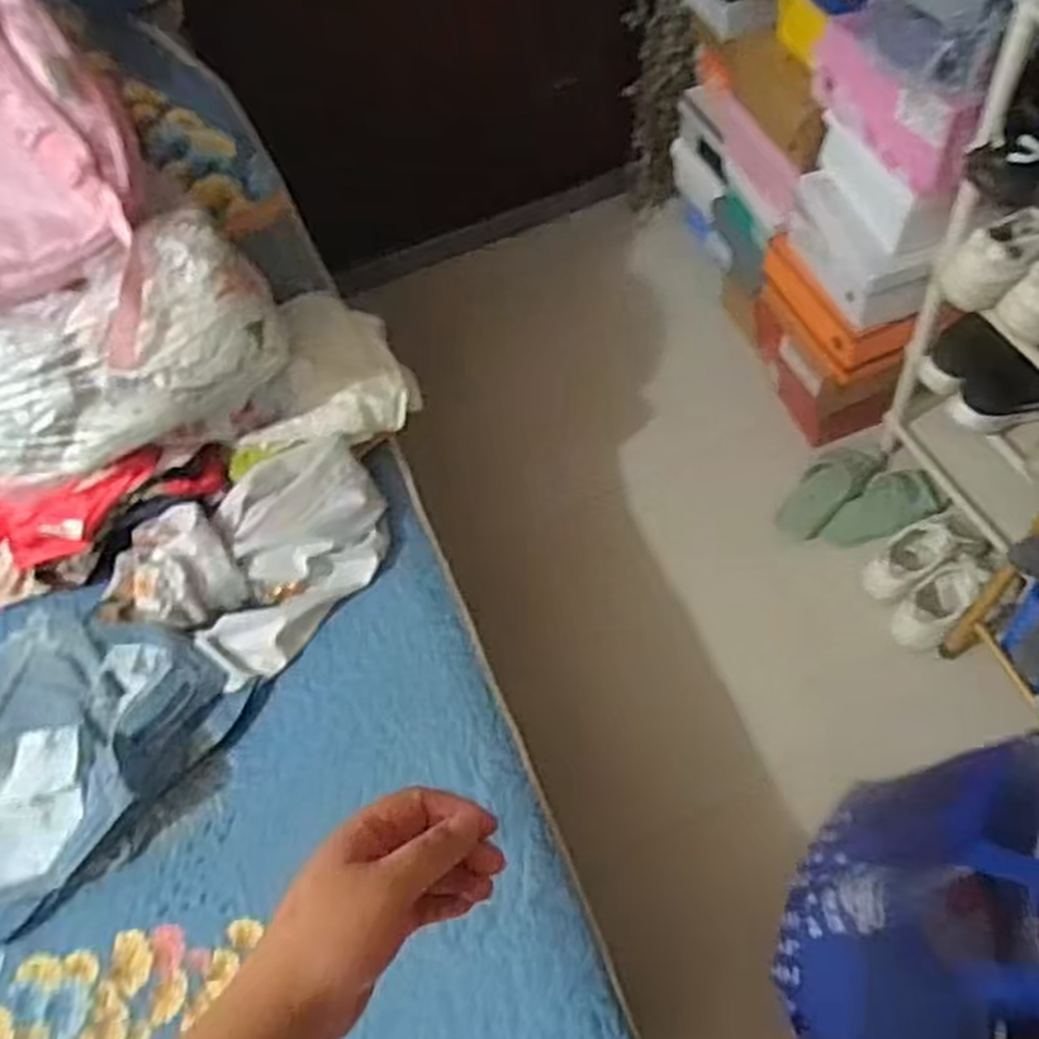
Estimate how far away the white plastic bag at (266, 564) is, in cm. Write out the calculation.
Edges: (110, 615), (366, 468)
True size ~ 38.7 cm
Size in the image = sqrt((366 - 110)**2 + (615 - 468)**2) = 295 px
Focal length ~ 910 px
Depth = focal length * true size / size in the image = 910 * 38.7 / 295 = 119.4 cm
